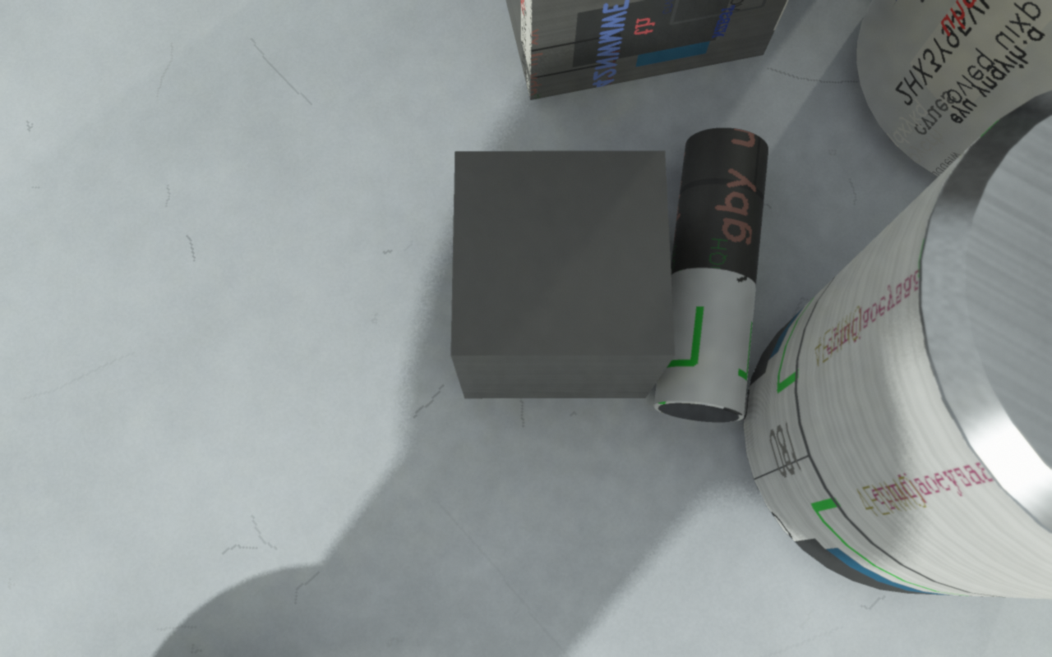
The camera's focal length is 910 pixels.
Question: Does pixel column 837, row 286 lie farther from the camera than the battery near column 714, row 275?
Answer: No.

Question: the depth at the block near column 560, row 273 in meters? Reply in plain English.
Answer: The block near column 560, row 273 has a depth from the camera of 0.187 metres.

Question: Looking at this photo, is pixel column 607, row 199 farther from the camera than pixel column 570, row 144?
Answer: No.

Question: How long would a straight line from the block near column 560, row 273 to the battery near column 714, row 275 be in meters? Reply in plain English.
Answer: From the block near column 560, row 273 to the battery near column 714, row 275 it is 0.045 metres.

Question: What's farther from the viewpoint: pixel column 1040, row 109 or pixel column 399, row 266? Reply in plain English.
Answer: Comparing how far pixel column 1040, row 109 and pixel column 399, row 266 are from the camera, the farther is pixel column 399, row 266.

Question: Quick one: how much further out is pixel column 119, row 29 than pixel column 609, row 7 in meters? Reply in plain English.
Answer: The difference in camera distance, pixel column 119, row 29 minus pixel column 609, row 7, is 0.040 metres.

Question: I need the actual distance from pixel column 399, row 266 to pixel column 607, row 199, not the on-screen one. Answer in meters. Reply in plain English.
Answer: The distance from pixel column 399, row 266 to pixel column 607, row 199 is 0.067 metres.

